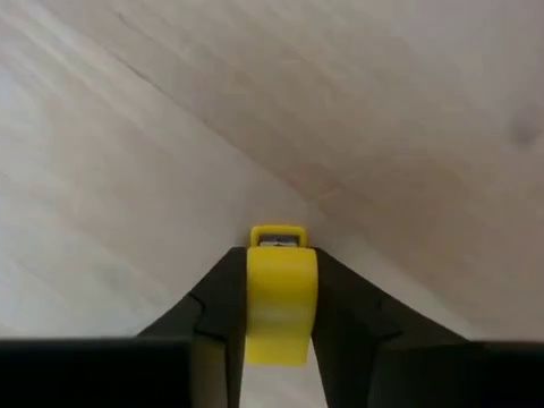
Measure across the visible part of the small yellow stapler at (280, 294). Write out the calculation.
True size ≈ 3.6 cm
Edges: (280, 364), (282, 224)
Apparent size = √((282 - 280)² + (364 - 224)²) = 140 px
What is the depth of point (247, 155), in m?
0.102
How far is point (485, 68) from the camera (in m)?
0.093
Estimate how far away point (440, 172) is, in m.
0.100
